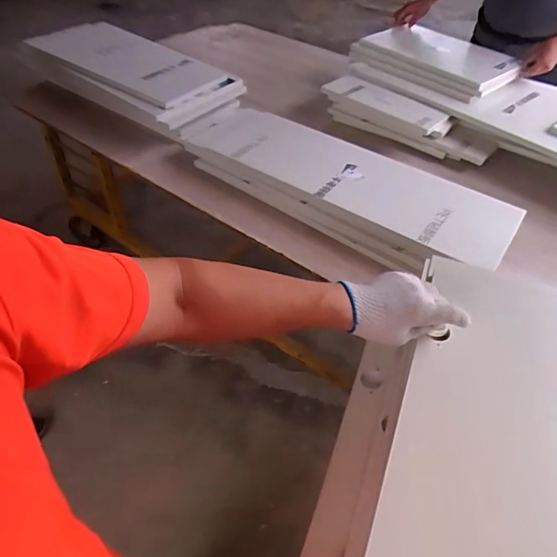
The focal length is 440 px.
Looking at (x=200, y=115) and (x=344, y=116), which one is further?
(x=344, y=116)

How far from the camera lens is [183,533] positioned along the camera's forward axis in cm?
132.8

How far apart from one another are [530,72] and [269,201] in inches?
41.12

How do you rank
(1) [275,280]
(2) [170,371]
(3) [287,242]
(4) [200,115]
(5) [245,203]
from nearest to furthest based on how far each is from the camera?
(1) [275,280], (3) [287,242], (5) [245,203], (4) [200,115], (2) [170,371]

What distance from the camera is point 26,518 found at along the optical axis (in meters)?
0.260

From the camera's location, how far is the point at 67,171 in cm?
185.8

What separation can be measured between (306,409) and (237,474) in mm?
330

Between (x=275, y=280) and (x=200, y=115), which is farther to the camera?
(x=200, y=115)

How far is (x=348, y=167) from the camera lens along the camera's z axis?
3.820 feet

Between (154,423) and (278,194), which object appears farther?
(154,423)

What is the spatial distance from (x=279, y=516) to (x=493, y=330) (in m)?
1.014

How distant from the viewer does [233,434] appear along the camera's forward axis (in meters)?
1.556

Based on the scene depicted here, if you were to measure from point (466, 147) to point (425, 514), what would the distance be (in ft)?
3.500

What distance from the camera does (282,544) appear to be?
1305 mm

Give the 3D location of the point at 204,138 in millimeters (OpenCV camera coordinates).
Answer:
(-221, -418, 1310)

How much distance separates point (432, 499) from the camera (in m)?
0.677

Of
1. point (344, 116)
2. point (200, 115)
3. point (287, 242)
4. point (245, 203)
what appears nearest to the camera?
point (287, 242)

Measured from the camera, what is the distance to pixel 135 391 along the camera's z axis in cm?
163.9

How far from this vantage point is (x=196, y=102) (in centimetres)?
135.9

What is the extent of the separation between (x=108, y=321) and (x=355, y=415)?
1.552ft

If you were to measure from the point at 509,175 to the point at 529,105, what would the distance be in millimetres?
265

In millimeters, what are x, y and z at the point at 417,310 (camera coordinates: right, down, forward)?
(170, 39, 539)

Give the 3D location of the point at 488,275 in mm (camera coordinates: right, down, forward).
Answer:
(328, -5, 685)
